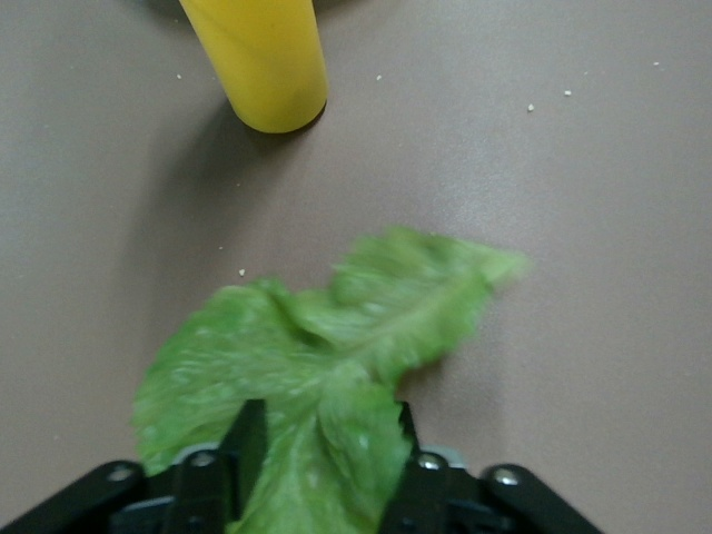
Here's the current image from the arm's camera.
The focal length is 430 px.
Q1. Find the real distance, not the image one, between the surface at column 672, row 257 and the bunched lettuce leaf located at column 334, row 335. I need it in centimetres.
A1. I get 14.0 centimetres.

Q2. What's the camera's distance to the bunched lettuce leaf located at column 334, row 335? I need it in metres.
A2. I'd say 0.147 metres.

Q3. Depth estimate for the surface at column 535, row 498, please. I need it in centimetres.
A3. Maybe 9.9 centimetres.

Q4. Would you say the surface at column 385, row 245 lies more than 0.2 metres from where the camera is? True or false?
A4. false

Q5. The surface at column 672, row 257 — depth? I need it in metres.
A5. The surface at column 672, row 257 sits about 0.172 metres away.

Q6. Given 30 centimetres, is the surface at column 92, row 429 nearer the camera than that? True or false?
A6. true

